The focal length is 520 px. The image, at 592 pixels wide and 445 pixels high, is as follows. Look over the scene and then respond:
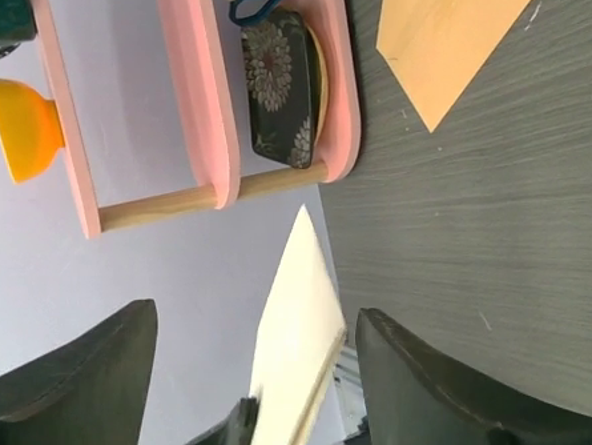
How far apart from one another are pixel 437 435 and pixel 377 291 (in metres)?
0.661

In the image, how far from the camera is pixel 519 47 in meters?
0.451

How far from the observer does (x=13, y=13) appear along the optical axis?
481mm

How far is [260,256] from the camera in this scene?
0.858m

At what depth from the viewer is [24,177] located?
1.772ft

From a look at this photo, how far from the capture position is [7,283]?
696 millimetres

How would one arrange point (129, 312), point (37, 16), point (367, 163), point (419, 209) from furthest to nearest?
point (367, 163), point (419, 209), point (37, 16), point (129, 312)

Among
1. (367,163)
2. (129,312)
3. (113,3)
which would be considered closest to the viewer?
(129,312)

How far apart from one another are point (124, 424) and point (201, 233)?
28.00 inches

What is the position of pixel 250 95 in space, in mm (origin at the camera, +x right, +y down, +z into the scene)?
(-70, -192, 802)

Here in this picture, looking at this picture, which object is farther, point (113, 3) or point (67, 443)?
point (113, 3)

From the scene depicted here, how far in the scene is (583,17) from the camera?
1.309 ft

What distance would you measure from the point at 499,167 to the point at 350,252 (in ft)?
1.049

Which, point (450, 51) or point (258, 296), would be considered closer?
point (450, 51)

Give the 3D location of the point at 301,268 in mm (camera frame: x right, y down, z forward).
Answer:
(2, 18, 200)

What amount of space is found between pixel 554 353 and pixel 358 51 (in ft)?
1.324

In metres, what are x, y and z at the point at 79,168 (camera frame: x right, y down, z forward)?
(-0.218, -0.054, 0.515)

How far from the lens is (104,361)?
0.329 feet

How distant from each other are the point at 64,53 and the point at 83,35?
1.55 inches

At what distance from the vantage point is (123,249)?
76.5cm

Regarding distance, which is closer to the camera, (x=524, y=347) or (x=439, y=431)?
(x=439, y=431)

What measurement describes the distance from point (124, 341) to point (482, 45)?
18.20 inches

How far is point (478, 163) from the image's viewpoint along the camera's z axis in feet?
1.702
